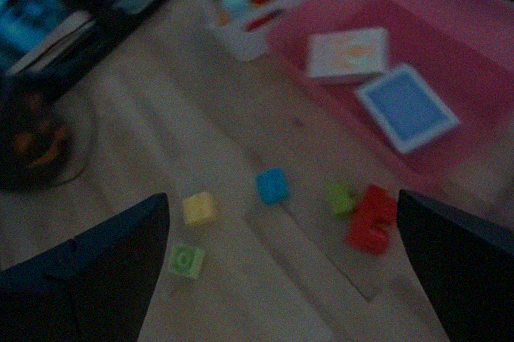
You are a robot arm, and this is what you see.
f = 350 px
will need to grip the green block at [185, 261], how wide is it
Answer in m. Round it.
about 0.04 metres
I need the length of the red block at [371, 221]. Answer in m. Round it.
about 0.06 metres
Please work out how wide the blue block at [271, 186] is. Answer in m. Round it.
about 0.04 metres
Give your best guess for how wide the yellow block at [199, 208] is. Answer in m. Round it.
about 0.04 metres
